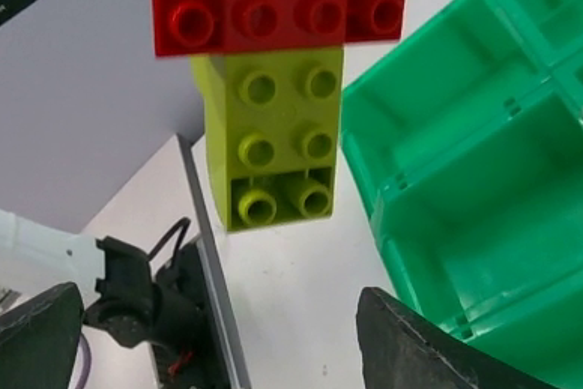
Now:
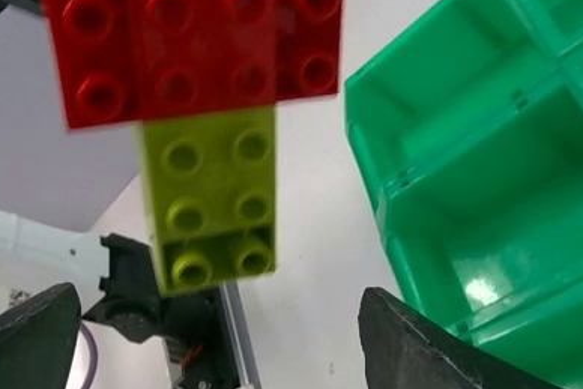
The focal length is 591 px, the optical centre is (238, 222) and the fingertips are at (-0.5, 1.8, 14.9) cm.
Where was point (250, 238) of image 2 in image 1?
[309, 179]
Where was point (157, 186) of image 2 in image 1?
[230, 121]
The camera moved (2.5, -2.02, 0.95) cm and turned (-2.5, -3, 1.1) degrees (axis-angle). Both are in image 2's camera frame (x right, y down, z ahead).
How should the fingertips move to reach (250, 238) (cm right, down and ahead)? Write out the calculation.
In image 1: (309, 179)
Lens distortion: small
Without the rotation = (309, 179) rotated by (2.5, 3, -1.1) degrees = (340, 151)
Disparity in x = 340 - 250 = 90 px
Pixels from centre = 340 - 238 = 102 px
Depth = (focal length * move right - pixels from centre * move ahead) / disparity = (591 * 2.5 - 102 * 0.95) / 90 = (1477.5 - 96.9) / 90 = 1380.6 / 90 = 15.3 cm
Right of the camera = (x - centre x) * depth / focal length = (250 - 238) * 15.3 / 591 = 0.3 cm
Down from the camera = (y - centre y) * depth / focal length = (238 - 222) * 15.3 / 591 = 0.4 cm
From the fingertips = (right, down, depth) - fingertips = (0.3, 0.4, 15.3) - (-0.5, 1.8, 14.9) = (0.8, -1.4, 0.4) cm
Between the fingers? maybe
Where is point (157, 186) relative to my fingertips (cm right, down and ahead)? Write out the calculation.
In image 1: (230, 121)
Lens distortion: small
Without the rotation = (230, 121) rotated by (2.5, 3, -1.1) degrees = (259, 94)
Disparity in x = 259 - 157 = 102 px
Pixels from centre = 259 - 238 = 21 px
Depth = (focal length * move right - pixels from centre * move ahead) / disparity = (591 * 2.5 - 21 * 0.95) / 102 = (1477.5 - 19.95) / 102 = 1457.55 / 102 = 14.3 cm
Right of the camera = (x - centre x) * depth / focal length = (157 - 238) * 14.3 / 591 = -2.0 cm
Down from the camera = (y - centre y) * depth / focal length = (186 - 222) * 14.3 / 591 = -0.9 cm
From the fingertips = (right, down, depth) - fingertips = (-2.0, -0.9, 14.3) - (-0.5, 1.8, 14.9) = (-1.5, -2.7, -0.6) cm
Between the fingers? no
